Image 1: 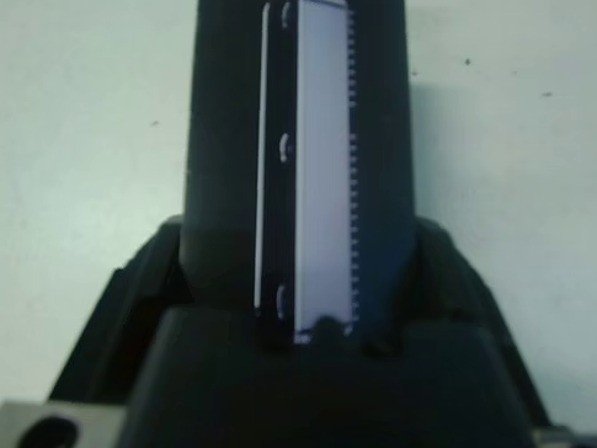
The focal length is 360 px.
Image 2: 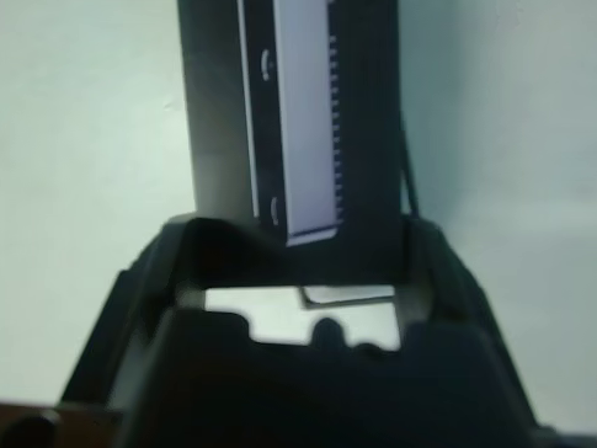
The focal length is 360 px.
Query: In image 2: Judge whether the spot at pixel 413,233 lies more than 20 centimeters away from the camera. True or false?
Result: False.
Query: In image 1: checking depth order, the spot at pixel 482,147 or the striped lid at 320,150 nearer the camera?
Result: The striped lid at 320,150.
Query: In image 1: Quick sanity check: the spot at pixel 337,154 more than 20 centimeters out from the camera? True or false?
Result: False.
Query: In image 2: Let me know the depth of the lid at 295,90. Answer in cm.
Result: 9.8 centimeters.
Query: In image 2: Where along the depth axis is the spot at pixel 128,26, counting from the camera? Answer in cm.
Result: 16.3 centimeters.
